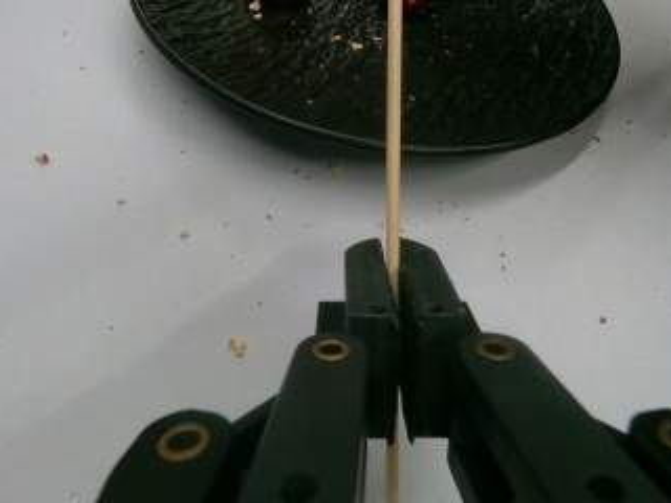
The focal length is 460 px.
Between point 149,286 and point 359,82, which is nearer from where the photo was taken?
point 149,286

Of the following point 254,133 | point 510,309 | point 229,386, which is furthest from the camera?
point 254,133

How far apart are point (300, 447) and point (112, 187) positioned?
0.410 ft

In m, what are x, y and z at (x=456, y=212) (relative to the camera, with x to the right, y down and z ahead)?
(0.042, -0.014, 0.159)

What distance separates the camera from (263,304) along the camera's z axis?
132 millimetres

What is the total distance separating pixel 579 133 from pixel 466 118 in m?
0.07

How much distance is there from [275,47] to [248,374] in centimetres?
12.6

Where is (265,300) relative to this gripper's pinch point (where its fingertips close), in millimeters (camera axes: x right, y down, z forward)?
(-31, 7, 20)

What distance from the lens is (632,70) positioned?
0.22 m

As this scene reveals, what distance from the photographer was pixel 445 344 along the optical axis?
75mm

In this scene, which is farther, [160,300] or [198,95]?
[198,95]

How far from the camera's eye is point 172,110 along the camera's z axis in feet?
0.56

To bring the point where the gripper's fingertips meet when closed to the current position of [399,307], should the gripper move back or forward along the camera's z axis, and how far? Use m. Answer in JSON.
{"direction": "back", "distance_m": 0.024}

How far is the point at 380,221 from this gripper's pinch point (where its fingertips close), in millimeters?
44

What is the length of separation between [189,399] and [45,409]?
0.03 metres

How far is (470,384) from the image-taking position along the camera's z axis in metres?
0.07

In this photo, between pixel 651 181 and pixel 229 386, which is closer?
pixel 229 386

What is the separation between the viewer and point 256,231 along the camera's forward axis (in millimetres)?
145

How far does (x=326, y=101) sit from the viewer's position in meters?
0.16

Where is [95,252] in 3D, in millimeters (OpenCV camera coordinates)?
(-71, 0, 135)

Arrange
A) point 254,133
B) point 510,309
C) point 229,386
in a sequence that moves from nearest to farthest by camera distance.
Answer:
1. point 229,386
2. point 510,309
3. point 254,133

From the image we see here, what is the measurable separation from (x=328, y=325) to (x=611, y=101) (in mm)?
195

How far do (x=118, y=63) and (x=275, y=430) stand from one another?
0.575ft

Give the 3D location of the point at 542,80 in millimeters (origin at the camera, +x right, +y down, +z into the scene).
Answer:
(84, -69, 183)

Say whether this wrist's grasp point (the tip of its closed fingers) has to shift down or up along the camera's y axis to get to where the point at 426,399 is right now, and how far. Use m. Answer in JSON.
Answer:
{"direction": "down", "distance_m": 0.017}

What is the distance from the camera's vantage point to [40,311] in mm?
124

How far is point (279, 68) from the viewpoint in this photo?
0.17 meters
